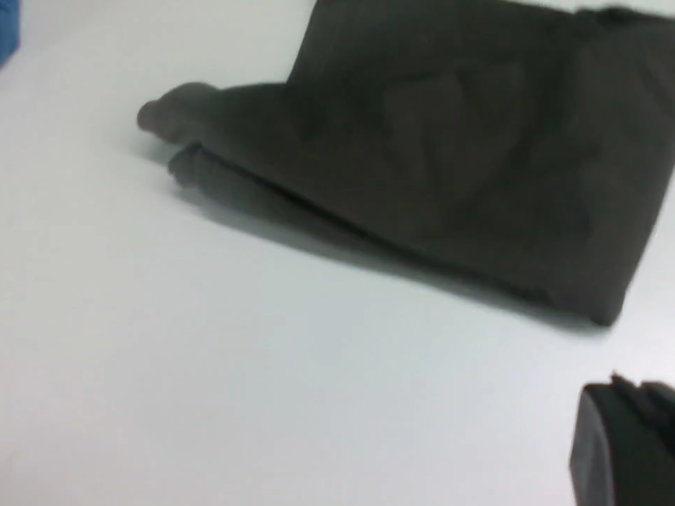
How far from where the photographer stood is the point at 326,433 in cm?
41.4

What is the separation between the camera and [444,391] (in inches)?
15.83

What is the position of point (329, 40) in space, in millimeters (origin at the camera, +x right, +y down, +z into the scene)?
(-6, -174, 528)

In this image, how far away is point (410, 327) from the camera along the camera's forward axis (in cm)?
42.4

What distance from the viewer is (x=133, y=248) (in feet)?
1.671

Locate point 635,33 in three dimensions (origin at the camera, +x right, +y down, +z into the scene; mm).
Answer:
(200, -148, 419)

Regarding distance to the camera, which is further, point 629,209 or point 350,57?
point 350,57

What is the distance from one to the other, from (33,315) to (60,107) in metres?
0.192

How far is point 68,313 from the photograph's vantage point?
502 mm

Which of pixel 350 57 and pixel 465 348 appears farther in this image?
pixel 350 57

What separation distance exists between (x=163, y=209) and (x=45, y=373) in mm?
148

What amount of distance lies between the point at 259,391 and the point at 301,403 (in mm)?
31

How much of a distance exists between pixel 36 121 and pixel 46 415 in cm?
26.4

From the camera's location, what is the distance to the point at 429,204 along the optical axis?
416 mm

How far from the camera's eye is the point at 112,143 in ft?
1.820

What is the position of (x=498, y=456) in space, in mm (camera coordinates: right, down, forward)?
(97, 123, 377)

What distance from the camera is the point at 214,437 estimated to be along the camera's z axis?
1.424 ft

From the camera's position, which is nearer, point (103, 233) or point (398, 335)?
point (398, 335)

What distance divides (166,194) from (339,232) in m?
0.163

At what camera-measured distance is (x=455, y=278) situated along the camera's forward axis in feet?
1.406

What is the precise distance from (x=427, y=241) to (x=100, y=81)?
0.352 meters
